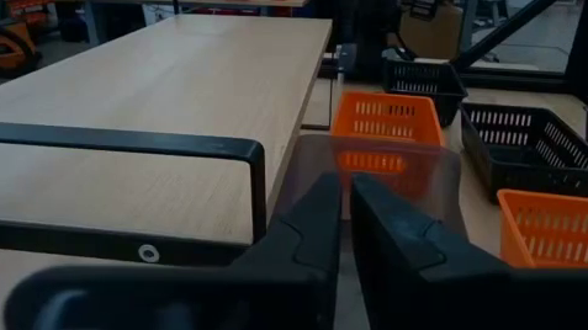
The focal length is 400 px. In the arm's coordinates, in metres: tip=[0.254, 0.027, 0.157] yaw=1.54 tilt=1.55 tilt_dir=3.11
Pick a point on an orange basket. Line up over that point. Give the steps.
Orange basket: at (565, 232)
Spot straight below the gripper: (343, 288)
Gap right in the picture: about 0.196 m
Gap up in the picture: about 0.172 m
Picture right, in the arm's axes = (cos(yaw), sin(yaw)) = (cos(1.54), sin(1.54)) = (0.031, 1.000)
Picture up, in the arm's axes = (-sin(yaw), cos(yaw)) = (-1.000, 0.031)
Move = gap right * picture right + gap up * picture up = 0.196 * (0.031, 1.000) + 0.172 * (-1.000, 0.031) = (-0.166, 0.201) m
New position = tip + move = (0.254, 0.027) + (-0.166, 0.201) = (0.088, 0.228) m
Length of the move = sqrt((-0.166)^2 + 0.201^2) = 0.261 m
Lined up before moving (within 0.02 m)? 0.261 >= 0.02, so no
